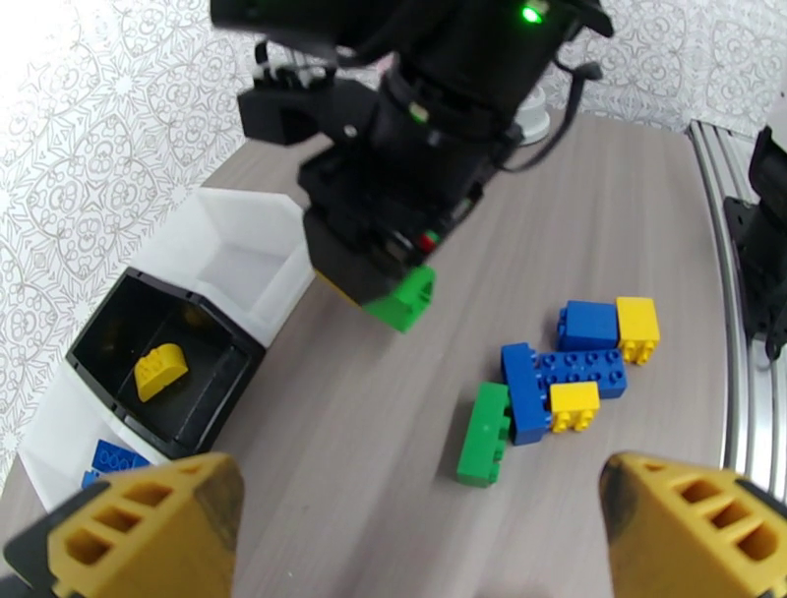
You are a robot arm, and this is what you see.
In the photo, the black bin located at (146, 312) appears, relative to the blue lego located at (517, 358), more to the left.
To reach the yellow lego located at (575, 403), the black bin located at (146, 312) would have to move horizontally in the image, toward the right.
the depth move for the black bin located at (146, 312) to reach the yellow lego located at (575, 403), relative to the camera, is closer
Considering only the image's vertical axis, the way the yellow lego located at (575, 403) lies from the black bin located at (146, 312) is down.
